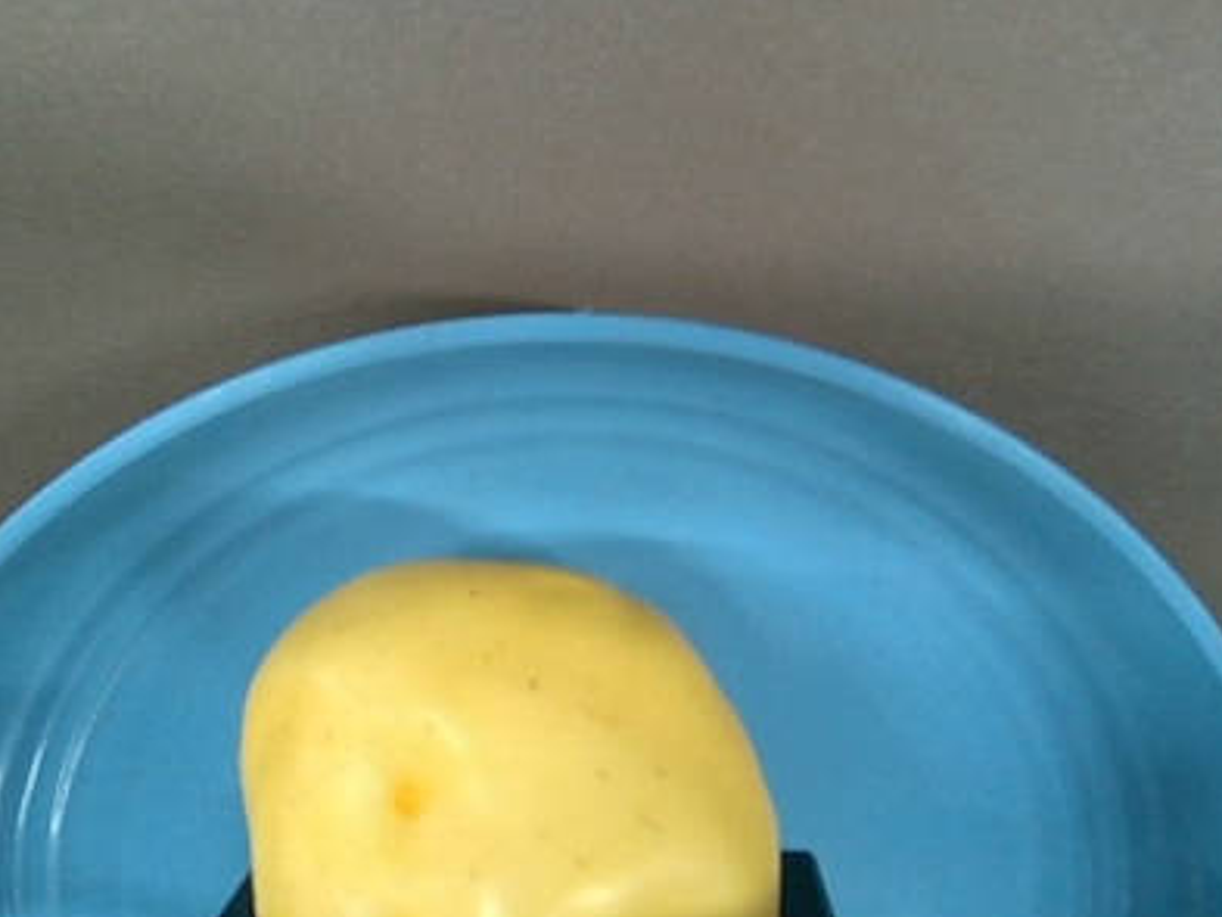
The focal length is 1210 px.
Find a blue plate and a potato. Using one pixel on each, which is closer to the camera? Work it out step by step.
Blue plate: pixel (1024, 657), depth: about 16.2 cm
Potato: pixel (511, 871), depth: about 12.1 cm
Compare the depths: 12.1 < 16.2
Answer: potato
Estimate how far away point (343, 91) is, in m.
0.146
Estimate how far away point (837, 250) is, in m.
0.153
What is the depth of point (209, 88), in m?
0.145
